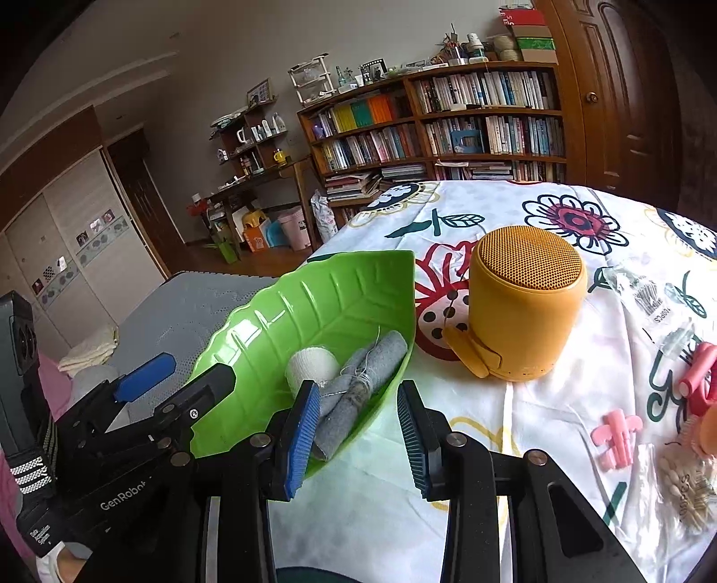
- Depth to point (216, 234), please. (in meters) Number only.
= 2.8
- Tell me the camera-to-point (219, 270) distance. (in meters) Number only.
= 2.5
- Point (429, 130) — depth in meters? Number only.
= 1.3
